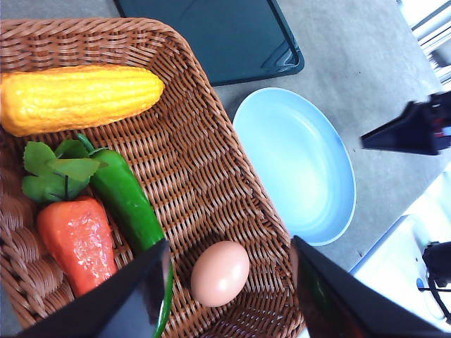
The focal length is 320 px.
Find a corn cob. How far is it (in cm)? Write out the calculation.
Position in the image: (77, 98)
Edge pixels: (78, 66), (85, 128)
Span in the image = sqrt((85 - 78)**2 + (128 - 66)**2) = 62 px
True span ~ 4.6 cm
Depth = focal length * true span / span in the image = 320 * 4.6 / 62 = 23.7 cm
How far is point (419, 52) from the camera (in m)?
0.839
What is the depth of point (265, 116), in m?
0.416
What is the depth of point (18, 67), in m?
0.236
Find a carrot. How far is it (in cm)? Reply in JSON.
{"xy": [77, 242], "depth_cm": 20.5}
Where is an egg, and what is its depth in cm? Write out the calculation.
Position in the image: (219, 272)
Edge pixels: (197, 300), (243, 247)
Span in the image = sqrt((243 - 197)**2 + (300 - 247)**2) = 70 px
True span ~ 5.7 cm
Depth = focal length * true span / span in the image = 320 * 5.7 / 70 = 26.1 cm
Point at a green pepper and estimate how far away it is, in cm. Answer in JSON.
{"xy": [127, 200], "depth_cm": 24.0}
